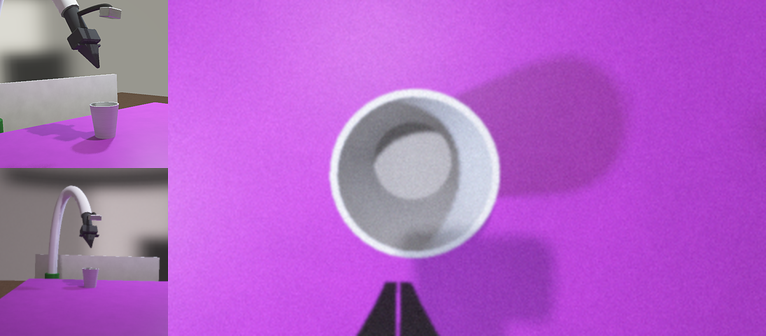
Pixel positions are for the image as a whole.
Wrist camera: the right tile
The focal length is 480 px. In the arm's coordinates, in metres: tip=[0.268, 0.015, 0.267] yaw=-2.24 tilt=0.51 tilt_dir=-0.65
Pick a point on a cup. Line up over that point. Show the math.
Cup: pixel (414, 173)
Where the gripper would land: (402, 190)
Gap right in the picture ≈ 0.008 m
Gap up in the picture ≈ 0.011 m
Picture right, in the arm's axes = (cos(yaw), sin(yaw)) = (cos(-2.24), sin(-2.24)) = (-0.620, -0.784)
Picture up, in the arm's axes = (-sin(yaw), cos(yaw)) = (0.784, -0.620)
Move = gap right × picture right + gap up × picture up = 0.008 × (-0.620, -0.784) + 0.011 × (0.784, -0.620) = (0.004, -0.013) m
New position = tip + move = (0.268, 0.015) + (0.004, -0.013) = (0.272, 0.002) m
Length of the move = √(0.004² + (-0.013)²) = 0.014 m
Already lined up (within 0.02 m)? 0.014 < 0.02, so yes
